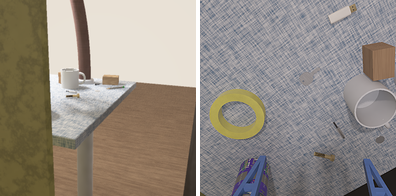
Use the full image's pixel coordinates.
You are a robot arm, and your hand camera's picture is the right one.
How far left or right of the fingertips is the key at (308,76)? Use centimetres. left by 1.7
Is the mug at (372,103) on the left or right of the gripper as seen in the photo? right
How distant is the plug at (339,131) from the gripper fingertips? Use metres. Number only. 0.330
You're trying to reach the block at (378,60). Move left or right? right
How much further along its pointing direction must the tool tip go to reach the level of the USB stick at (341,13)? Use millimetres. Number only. 288
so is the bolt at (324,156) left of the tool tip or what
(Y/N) N
